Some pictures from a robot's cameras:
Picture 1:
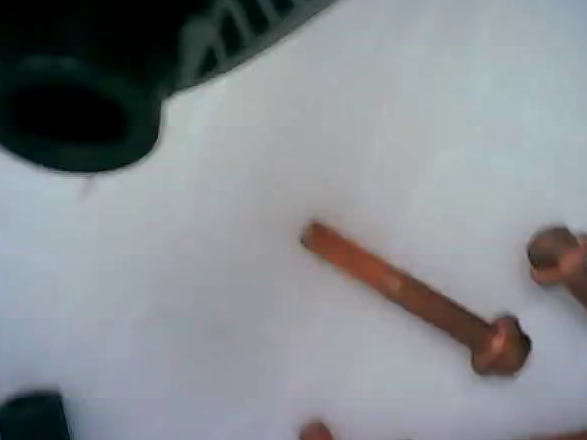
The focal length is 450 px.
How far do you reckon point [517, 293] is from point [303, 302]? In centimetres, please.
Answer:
12.6
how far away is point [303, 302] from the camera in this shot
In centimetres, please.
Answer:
27.7
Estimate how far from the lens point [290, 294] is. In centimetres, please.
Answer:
27.8
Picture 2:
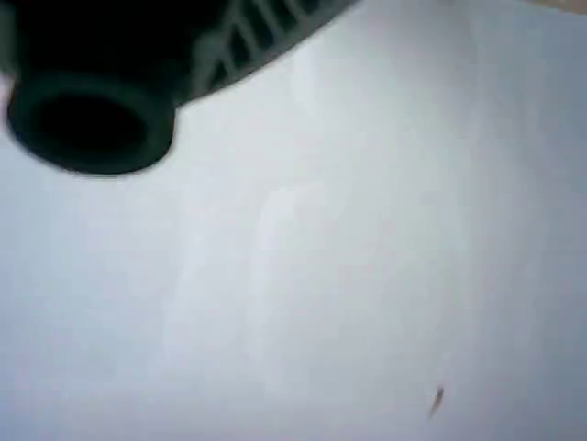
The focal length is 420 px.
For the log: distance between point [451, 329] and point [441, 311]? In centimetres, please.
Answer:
1.5
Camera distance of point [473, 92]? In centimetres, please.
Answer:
21.2
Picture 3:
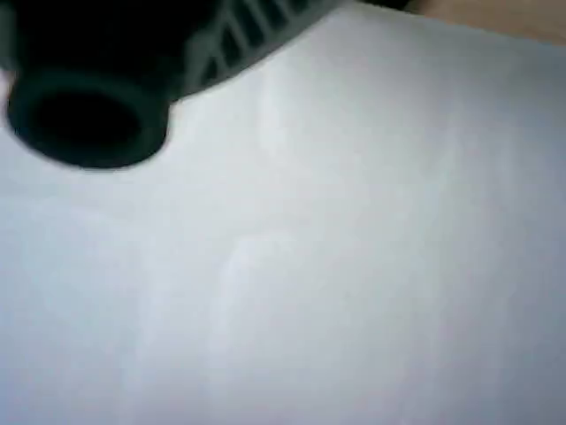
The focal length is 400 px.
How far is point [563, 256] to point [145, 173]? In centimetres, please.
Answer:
25.1
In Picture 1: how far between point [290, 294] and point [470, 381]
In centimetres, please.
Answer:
11.4
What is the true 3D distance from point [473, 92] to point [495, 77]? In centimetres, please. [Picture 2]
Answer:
1.3
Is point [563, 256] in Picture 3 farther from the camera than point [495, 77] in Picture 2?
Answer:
Yes.
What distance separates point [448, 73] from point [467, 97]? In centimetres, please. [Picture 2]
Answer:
1.6
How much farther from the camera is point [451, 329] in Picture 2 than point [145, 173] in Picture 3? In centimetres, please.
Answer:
3.4
